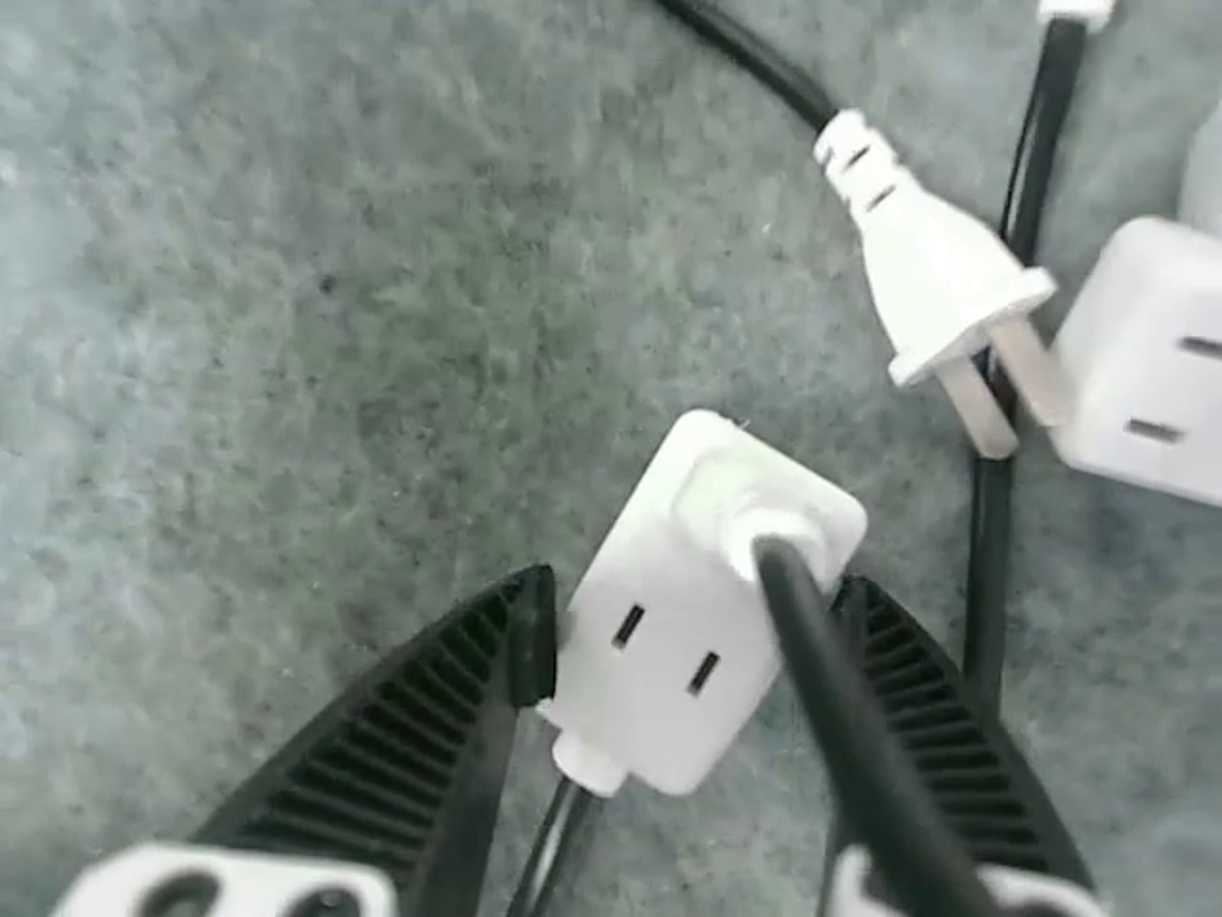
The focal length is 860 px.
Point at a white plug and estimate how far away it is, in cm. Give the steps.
Position in the image: (669, 640)
Edge pixels: (584, 784), (783, 456)
Size in the image = sqrt((783 - 584)**2 + (784 - 456)**2) = 384 px
Actual size ~ 6.1 cm
Distance from the camera = focal length * actual size / size in the image = 860 * 6.1 / 384 = 13.7 cm
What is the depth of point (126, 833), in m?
0.16
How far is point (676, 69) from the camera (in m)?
0.14
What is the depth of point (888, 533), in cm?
13.7
